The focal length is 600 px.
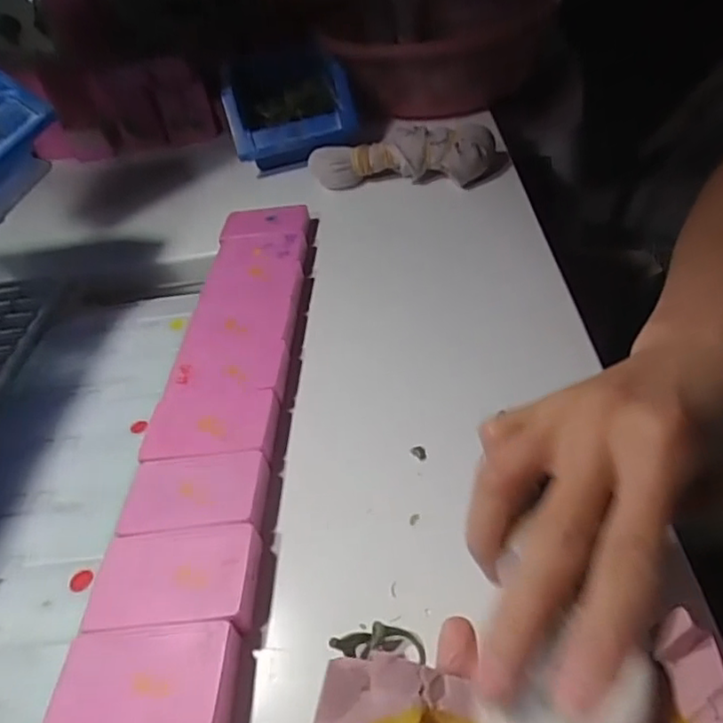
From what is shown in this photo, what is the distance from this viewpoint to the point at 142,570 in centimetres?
28.5

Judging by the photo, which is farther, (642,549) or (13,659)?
(13,659)

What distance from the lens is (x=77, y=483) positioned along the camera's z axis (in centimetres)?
34.6

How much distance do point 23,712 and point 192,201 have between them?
0.464 metres

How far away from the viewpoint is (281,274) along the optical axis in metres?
0.446

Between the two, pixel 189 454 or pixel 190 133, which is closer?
pixel 189 454

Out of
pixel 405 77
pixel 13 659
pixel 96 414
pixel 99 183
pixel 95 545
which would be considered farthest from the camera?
pixel 99 183

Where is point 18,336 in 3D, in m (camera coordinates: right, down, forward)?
(-0.259, -0.020, 0.475)

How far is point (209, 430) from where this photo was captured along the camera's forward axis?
13.56 inches

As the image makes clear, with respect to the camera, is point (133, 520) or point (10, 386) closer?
point (133, 520)

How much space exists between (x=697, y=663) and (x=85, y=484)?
12.00 inches

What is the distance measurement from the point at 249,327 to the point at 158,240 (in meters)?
0.200

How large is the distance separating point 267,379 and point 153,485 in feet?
0.283

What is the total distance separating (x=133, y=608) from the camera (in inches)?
10.67

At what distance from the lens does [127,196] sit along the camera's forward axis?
0.639m

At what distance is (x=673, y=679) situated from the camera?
16.1cm

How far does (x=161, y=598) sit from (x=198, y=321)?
19.6cm

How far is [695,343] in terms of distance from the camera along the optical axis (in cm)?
22.5

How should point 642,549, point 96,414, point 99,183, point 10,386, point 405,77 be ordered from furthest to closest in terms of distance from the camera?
1. point 99,183
2. point 405,77
3. point 10,386
4. point 96,414
5. point 642,549

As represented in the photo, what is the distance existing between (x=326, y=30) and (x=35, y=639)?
28.63 inches

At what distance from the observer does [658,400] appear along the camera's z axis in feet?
0.621

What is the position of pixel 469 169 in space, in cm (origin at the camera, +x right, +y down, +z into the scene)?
(9.2, -16.5, 50.4)

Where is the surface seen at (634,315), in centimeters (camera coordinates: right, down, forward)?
(36.1, -6.1, 77.6)
